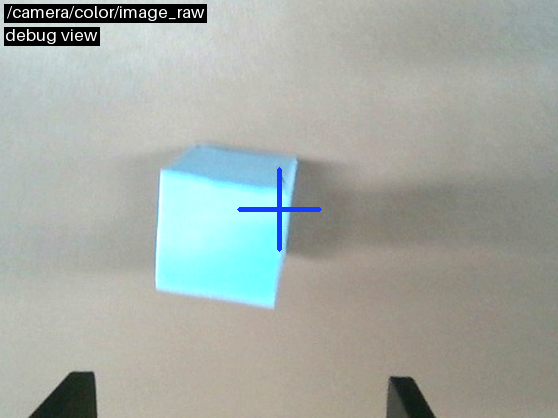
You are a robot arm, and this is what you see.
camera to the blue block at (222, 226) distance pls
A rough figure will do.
22 cm
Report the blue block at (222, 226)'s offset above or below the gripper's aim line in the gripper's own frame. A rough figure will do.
5 cm up
